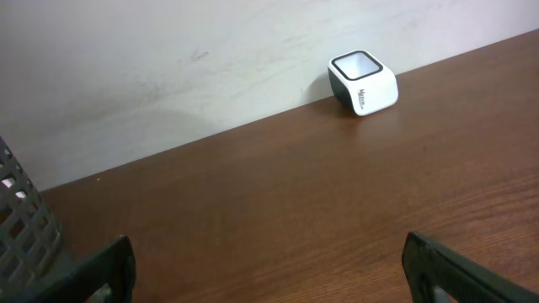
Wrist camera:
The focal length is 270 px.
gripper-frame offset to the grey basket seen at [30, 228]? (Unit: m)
left by 0.293 m / down by 0.157 m / forward by 0.184 m
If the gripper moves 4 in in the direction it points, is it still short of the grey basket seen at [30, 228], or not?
yes
